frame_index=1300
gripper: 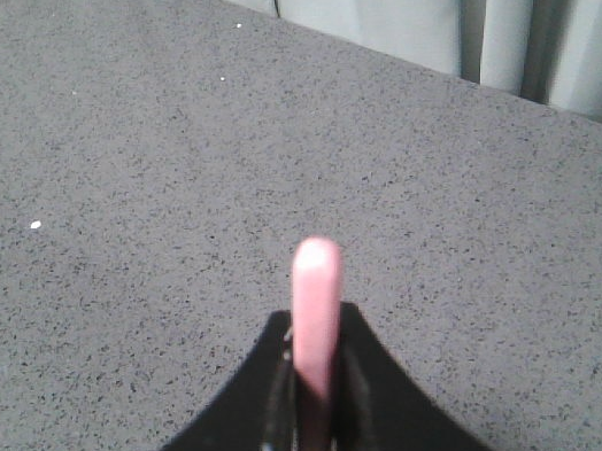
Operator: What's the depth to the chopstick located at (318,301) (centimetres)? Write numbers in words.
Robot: Nine centimetres.
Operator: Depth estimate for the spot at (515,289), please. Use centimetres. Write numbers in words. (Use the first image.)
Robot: Thirty-five centimetres.
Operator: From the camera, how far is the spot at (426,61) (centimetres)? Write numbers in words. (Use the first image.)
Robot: Forty-eight centimetres.
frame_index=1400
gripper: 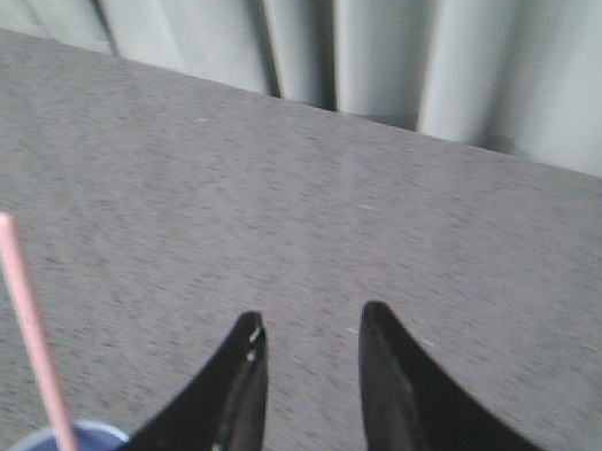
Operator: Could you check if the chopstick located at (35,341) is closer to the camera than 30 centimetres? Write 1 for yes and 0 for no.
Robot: 1
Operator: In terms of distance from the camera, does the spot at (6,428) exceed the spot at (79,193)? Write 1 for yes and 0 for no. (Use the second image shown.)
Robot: 0
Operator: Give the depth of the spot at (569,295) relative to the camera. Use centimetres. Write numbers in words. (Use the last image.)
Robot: Forty centimetres.
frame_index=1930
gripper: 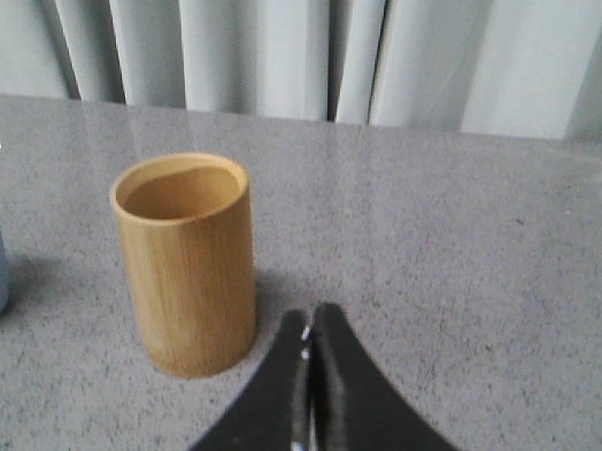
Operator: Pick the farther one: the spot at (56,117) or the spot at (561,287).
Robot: The spot at (56,117).
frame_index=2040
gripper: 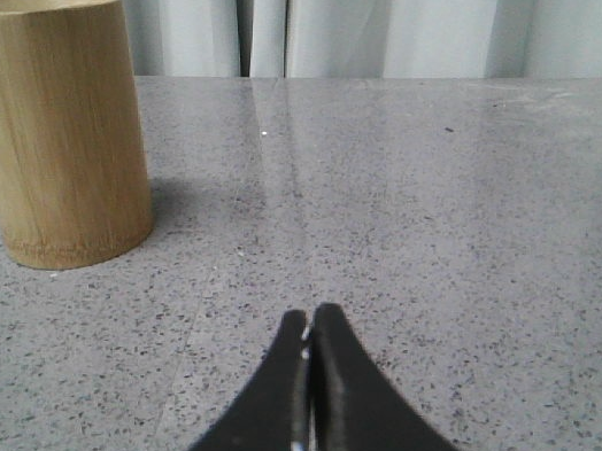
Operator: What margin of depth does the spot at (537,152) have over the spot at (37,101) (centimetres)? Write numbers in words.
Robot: Nineteen centimetres.
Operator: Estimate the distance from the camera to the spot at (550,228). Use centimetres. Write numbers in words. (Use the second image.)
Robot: Forty-four centimetres.
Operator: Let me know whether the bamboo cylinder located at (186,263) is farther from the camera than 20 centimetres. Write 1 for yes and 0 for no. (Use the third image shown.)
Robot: 1
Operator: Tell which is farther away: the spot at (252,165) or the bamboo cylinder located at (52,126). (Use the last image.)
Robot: The spot at (252,165).
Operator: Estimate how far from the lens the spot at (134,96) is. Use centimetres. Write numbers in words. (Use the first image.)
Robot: Fifty-one centimetres.
